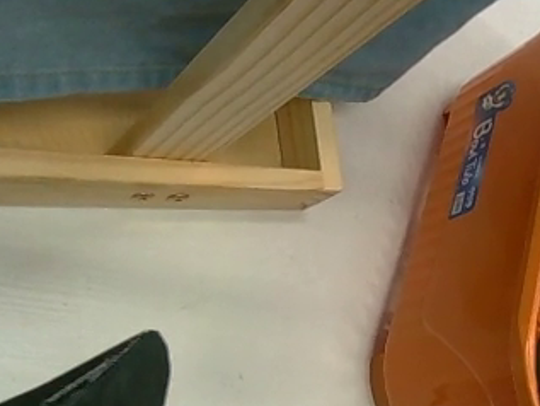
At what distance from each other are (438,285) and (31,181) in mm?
257

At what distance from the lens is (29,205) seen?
397mm

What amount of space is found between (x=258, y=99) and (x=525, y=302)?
180 mm

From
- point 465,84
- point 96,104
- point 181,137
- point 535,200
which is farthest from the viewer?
point 465,84

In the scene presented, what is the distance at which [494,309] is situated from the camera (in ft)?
1.238

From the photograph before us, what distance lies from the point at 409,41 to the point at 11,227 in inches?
10.16

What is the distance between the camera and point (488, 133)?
490mm

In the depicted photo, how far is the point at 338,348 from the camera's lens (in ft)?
1.571

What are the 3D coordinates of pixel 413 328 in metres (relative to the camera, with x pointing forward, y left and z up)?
(0.448, -0.098, -0.086)

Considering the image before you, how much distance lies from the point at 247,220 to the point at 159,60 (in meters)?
0.156

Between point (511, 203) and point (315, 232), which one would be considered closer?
point (511, 203)

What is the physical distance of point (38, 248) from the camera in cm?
40.0

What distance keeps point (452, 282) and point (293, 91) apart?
0.188 meters

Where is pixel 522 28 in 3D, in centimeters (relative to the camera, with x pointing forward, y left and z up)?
(69.7, -26.7, 18.6)

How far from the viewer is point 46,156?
0.362 metres

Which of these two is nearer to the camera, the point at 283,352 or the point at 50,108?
the point at 50,108

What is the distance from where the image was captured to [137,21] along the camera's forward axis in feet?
1.018

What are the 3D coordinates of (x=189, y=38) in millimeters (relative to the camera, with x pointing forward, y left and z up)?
(327, 36, 75)

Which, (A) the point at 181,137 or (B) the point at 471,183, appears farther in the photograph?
(B) the point at 471,183

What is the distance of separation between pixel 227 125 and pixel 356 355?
21.9 centimetres

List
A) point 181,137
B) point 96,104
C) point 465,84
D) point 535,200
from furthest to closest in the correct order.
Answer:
1. point 465,84
2. point 96,104
3. point 535,200
4. point 181,137

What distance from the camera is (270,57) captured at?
11.08 inches

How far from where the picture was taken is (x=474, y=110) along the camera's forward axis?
1.740ft
